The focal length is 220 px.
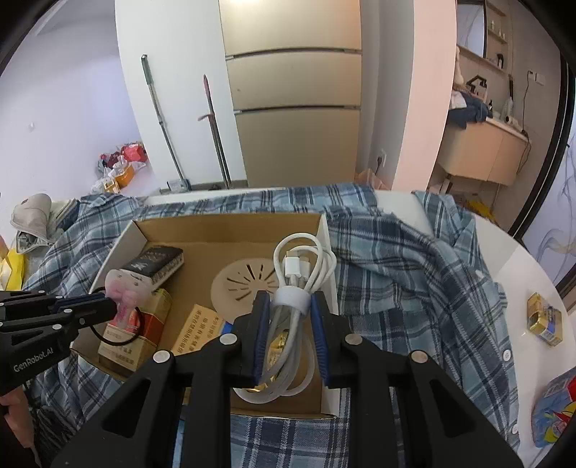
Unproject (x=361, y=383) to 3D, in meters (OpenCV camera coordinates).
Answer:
(0.023, 0.044, 0.054)

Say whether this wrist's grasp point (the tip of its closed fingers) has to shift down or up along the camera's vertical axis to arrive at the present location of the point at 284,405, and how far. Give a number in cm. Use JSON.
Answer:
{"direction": "down", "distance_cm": 9.1}

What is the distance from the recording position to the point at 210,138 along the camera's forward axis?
4.491 feet

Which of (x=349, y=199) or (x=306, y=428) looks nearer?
(x=306, y=428)

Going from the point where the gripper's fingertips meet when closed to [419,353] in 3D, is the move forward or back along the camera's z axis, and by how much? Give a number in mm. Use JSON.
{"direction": "back", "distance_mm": 66}

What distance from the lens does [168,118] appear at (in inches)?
48.23

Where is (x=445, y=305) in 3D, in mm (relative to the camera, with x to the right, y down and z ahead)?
(142, 58, 155)

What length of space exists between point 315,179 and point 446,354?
97.3cm

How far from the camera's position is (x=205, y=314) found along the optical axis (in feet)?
0.57

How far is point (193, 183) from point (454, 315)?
1.85m

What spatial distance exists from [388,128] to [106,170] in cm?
289.9

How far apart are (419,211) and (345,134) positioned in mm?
687

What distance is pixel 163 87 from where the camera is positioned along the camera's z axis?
104.9cm

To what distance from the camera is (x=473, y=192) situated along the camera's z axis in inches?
58.55

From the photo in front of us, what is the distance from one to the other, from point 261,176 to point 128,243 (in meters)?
0.87

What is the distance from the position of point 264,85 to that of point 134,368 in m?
0.92

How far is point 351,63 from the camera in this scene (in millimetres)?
612

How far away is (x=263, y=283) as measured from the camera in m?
0.19

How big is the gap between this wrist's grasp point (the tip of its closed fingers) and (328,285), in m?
0.05

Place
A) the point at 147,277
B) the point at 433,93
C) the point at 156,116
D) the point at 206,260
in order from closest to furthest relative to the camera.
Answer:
the point at 147,277 → the point at 206,260 → the point at 433,93 → the point at 156,116

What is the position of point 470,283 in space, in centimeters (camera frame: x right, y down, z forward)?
(17.0, 4.0, 15.0)

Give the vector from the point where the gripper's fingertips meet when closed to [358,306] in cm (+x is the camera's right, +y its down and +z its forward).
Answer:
(6.6, 2.5, 6.6)

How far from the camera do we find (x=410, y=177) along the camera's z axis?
1.06 meters

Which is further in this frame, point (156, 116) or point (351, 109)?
point (156, 116)

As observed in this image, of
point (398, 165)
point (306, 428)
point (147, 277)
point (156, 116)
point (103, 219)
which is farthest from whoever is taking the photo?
point (156, 116)

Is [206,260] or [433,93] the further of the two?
[433,93]

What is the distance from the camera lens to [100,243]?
25.2 centimetres
